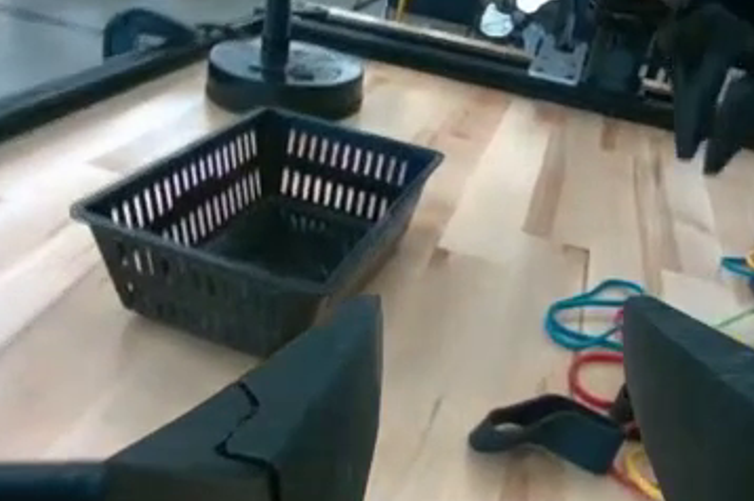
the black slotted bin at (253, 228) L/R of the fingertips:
left
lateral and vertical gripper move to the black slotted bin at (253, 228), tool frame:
left: 11.5 cm, then down: 8.3 cm
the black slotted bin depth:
37.3 cm
